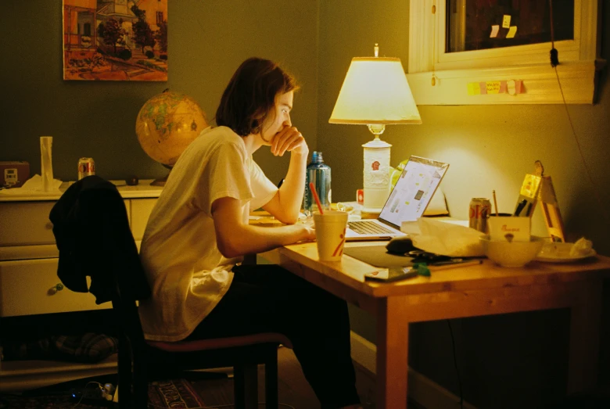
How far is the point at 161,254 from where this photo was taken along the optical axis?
197cm

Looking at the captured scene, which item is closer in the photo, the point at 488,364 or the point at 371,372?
the point at 488,364

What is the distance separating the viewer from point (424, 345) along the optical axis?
278 cm

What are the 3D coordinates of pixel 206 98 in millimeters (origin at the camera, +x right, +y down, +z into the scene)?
(-490, -527, 3533)

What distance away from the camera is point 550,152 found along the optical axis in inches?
82.4

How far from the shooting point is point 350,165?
3.40 metres

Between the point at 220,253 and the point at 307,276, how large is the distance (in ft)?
0.95

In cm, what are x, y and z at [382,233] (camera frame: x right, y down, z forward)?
(24, 9, 223)

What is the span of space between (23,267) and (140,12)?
1.31m

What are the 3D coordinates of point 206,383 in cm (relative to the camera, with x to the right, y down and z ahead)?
(-42, 78, 309)

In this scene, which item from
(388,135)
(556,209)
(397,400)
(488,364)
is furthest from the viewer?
(388,135)

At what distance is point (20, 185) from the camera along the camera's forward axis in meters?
3.12

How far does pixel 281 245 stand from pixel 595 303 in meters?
0.85

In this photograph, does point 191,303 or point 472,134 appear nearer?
point 191,303

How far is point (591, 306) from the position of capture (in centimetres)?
182

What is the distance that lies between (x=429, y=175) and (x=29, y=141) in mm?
1911

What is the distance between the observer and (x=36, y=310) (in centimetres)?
290

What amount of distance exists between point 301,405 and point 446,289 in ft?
4.47

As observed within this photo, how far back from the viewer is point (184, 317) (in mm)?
1887

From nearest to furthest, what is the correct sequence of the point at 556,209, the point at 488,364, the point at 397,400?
the point at 397,400 → the point at 556,209 → the point at 488,364

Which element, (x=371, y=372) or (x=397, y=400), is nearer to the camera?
(x=397, y=400)

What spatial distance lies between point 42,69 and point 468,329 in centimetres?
220

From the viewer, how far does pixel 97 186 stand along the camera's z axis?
1.73 m
